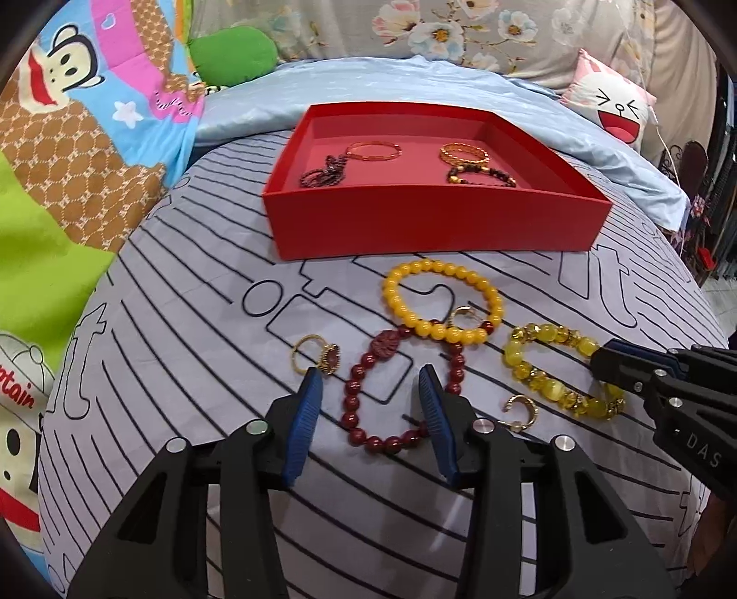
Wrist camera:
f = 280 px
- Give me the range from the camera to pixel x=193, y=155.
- It's roughly 331 mm from the lens.
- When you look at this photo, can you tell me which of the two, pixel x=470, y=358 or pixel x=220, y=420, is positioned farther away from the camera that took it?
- My answer is pixel x=470, y=358.
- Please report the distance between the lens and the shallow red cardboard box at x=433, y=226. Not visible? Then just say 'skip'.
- Approximately 158 mm.
